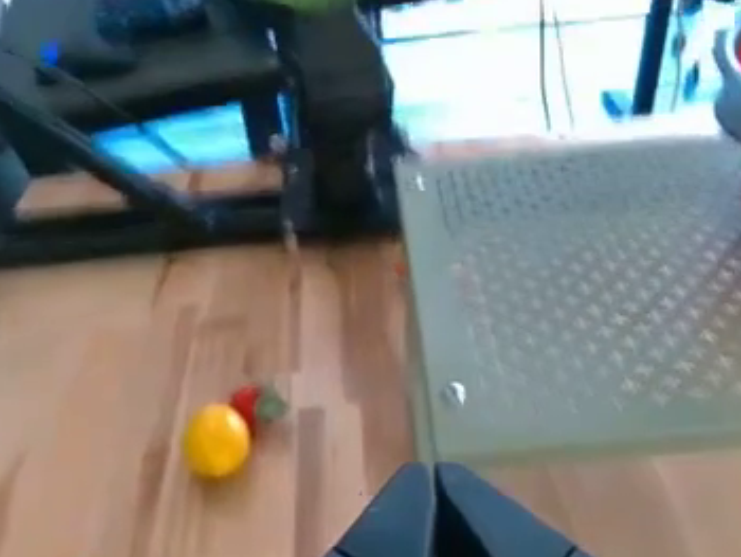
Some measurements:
Is the 2 centimeters finger gap too small to fit the yellow fruit @ [219, 430]? (yes/no) -> yes
Looking through the camera, how would the yellow fruit @ [219, 430] have to move, left/right, up/down and forward/back, to end up at the red strawberry @ [257, 399]? (in centimeters) -> right by 1.8 centimeters, up by 1.8 centimeters, forward by 3.2 centimeters
